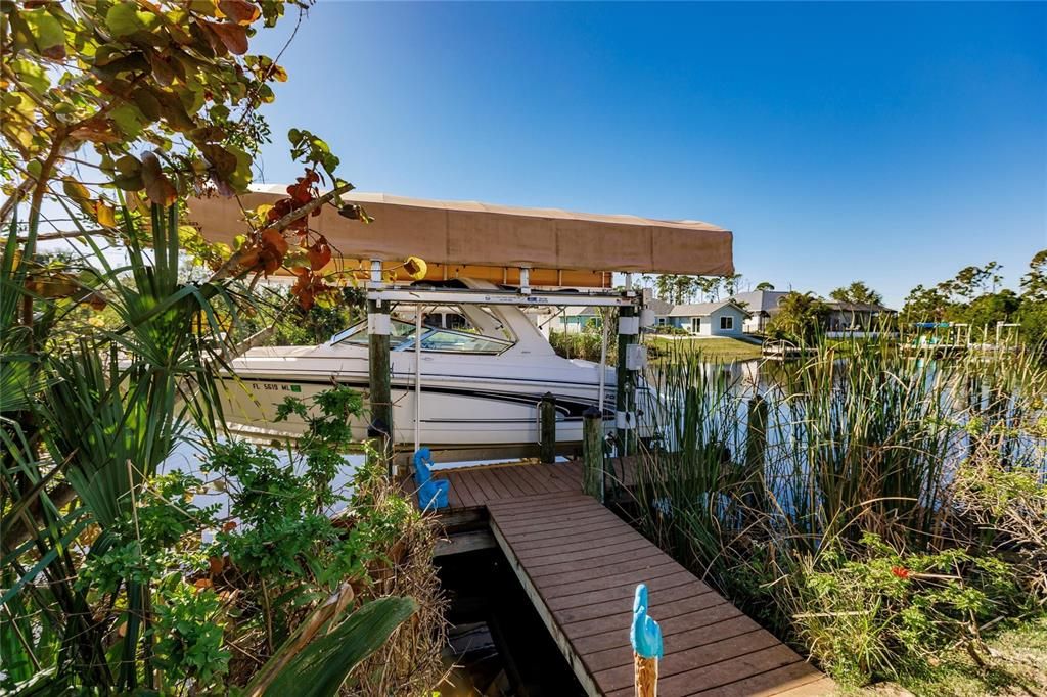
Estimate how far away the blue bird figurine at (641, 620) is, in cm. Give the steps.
Edges: (645, 584), (645, 658)
Physical size ≈ 21.6 cm
Size in pixels = 658 - 584 = 74 px
Focal length ≈ 430 px
Distance from the camera = focal length * physical size / size in pixels = 430 * 21.6 / 74 = 125.5 cm
